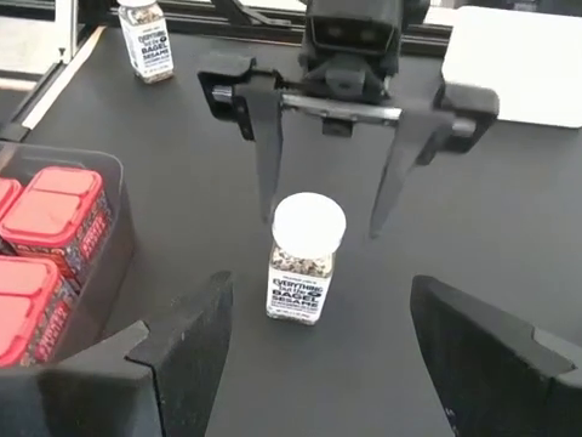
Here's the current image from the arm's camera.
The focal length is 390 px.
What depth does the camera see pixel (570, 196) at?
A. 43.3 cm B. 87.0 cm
A
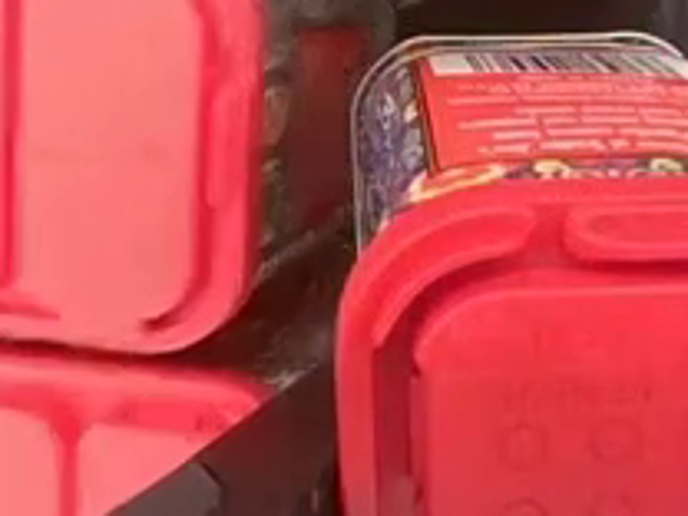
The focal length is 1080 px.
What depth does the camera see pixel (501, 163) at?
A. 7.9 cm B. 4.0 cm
A
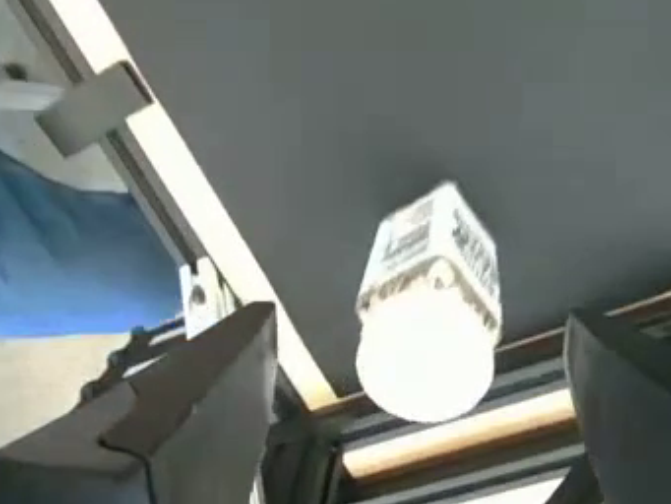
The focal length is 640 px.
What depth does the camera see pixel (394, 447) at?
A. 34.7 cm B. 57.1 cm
A
